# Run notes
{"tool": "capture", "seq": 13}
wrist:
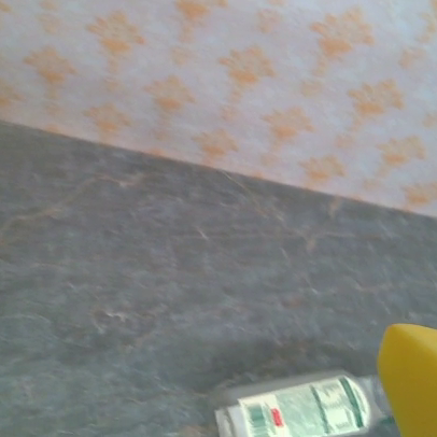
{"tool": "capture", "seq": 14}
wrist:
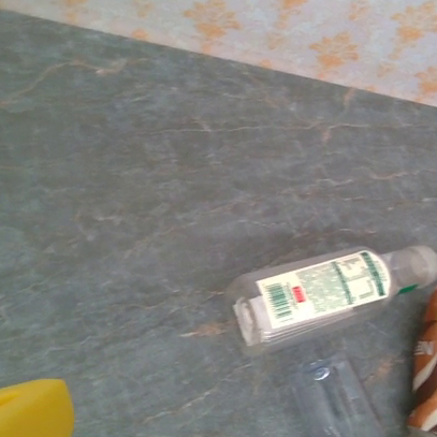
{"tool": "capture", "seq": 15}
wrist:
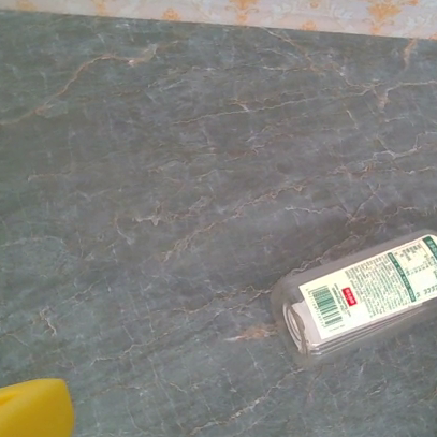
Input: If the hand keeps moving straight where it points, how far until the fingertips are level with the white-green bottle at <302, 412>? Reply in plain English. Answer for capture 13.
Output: 165 millimetres.
